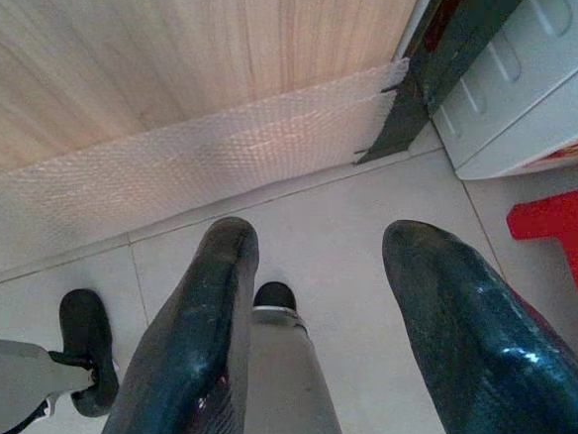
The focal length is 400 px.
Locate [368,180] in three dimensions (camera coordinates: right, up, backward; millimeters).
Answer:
(135, 62, -676)

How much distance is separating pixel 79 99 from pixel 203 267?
0.31 m

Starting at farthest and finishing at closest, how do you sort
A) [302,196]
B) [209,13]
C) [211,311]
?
[302,196] → [209,13] → [211,311]

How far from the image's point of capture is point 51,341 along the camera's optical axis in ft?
1.99

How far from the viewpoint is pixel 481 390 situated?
0.06 meters

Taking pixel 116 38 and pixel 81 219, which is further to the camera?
pixel 81 219

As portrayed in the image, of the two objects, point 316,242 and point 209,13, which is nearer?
point 209,13

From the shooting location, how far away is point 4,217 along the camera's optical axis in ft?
1.52

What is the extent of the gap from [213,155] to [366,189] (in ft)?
0.98

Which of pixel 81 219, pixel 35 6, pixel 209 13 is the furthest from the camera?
pixel 81 219

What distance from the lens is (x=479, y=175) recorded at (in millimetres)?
598

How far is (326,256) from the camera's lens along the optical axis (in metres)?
0.65

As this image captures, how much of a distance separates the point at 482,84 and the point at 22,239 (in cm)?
65.8

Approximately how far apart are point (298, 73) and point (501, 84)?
0.26 m

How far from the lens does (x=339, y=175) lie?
0.68m

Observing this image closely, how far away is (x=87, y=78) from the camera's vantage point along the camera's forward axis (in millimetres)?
298

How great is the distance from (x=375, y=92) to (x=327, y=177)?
0.770ft

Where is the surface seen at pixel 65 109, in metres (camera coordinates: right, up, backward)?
(-0.188, 0.091, -0.325)

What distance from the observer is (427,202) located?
0.67 meters

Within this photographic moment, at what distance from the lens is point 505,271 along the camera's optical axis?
64.6 cm

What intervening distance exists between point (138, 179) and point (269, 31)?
0.847 ft

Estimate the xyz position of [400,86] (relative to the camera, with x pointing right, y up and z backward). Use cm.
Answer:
(12.9, 15.2, -46.1)
